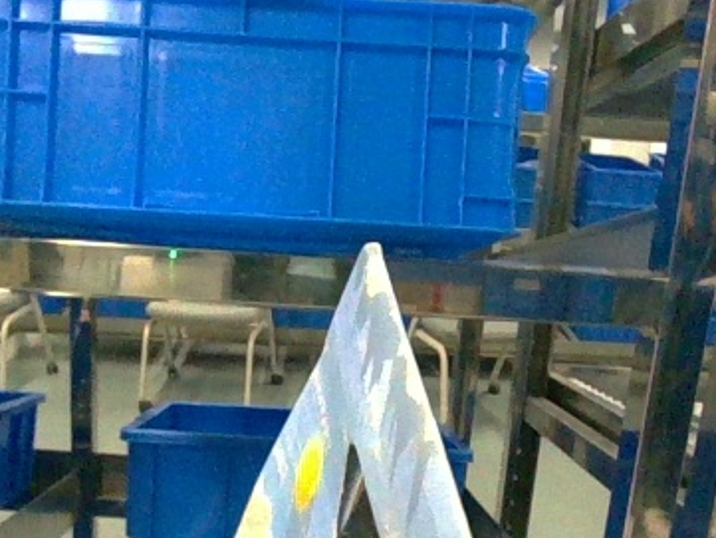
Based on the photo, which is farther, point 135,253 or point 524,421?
point 524,421

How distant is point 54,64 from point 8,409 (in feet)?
2.583

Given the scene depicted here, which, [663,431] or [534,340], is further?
[534,340]

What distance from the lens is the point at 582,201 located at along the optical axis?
1.270 meters

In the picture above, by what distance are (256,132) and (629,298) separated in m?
0.297

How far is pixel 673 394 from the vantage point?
1.997 feet

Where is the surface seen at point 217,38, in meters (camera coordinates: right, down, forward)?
(-0.102, -0.165, 0.577)

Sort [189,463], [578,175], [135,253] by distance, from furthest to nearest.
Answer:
[578,175]
[189,463]
[135,253]

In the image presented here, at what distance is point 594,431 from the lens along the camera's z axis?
3.419ft

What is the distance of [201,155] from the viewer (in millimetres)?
570

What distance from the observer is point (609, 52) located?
1206 mm

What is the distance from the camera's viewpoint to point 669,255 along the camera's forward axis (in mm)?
596

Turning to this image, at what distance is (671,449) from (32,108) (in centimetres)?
54.1

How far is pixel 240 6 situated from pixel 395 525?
548 millimetres

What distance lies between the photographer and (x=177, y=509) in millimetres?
1049

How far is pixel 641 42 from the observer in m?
1.114

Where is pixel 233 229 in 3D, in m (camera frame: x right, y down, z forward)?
(-0.091, -0.029, 0.575)

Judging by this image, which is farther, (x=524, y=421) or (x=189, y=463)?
(x=524, y=421)

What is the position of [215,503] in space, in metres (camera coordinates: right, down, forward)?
(-0.195, 0.319, 1.051)

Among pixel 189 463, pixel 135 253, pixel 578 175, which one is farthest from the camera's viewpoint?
pixel 578 175

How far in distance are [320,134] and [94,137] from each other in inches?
6.36

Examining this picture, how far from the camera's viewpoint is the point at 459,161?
584 mm

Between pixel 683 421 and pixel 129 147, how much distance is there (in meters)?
0.462
